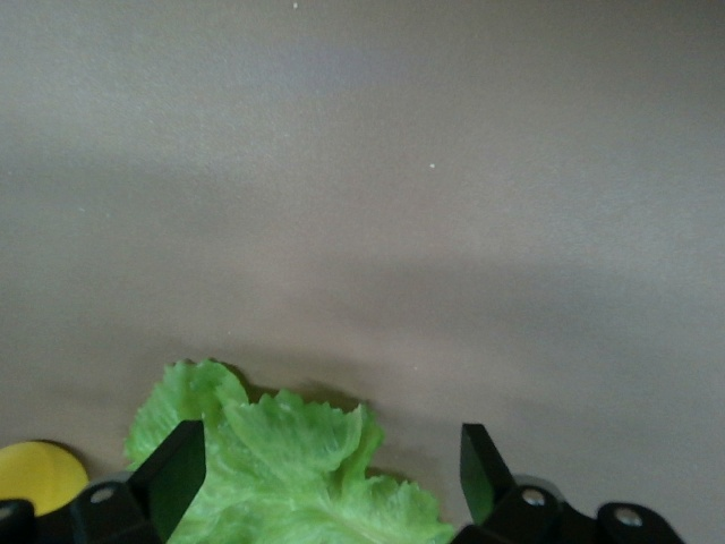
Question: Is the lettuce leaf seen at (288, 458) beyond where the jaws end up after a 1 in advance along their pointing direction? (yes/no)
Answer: No

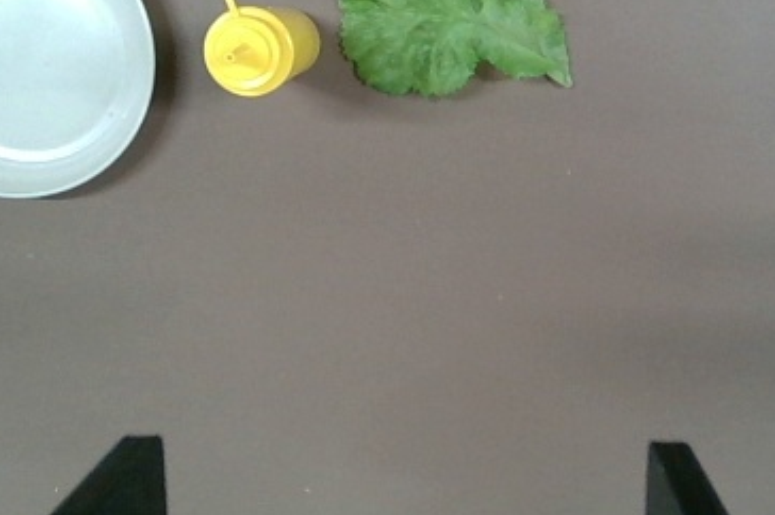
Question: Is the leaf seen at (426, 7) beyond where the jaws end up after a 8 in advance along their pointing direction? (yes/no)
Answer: Yes

